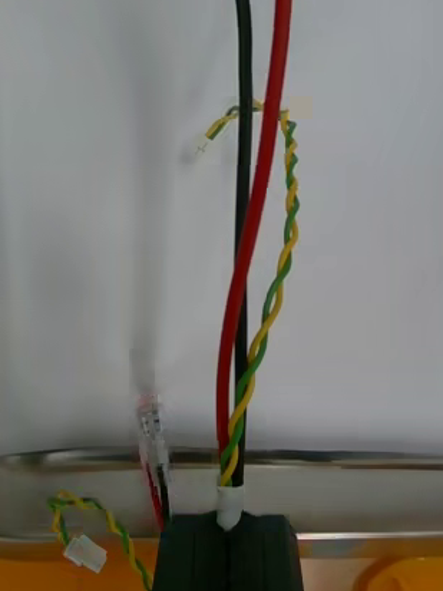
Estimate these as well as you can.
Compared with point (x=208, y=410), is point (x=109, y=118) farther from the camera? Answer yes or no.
no
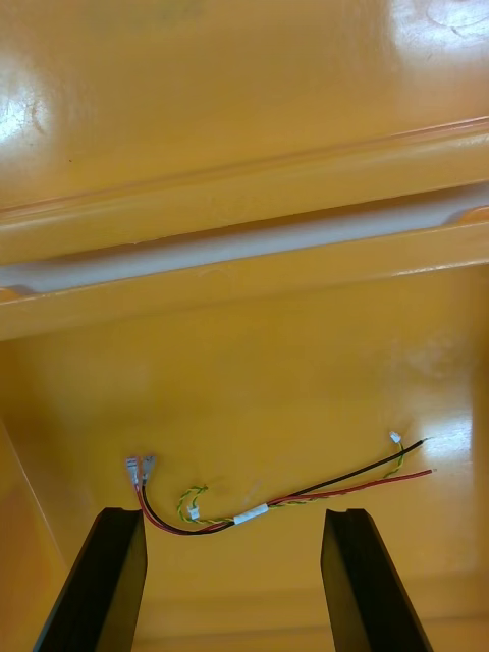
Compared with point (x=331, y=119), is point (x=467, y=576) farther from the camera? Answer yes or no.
yes
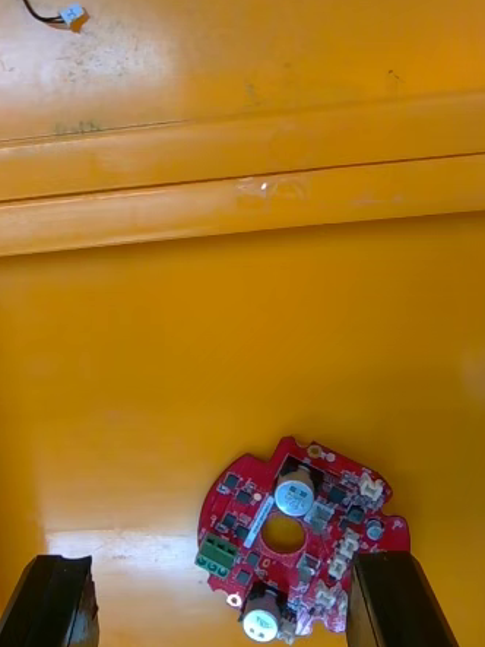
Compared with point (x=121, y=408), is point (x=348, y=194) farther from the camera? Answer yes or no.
no
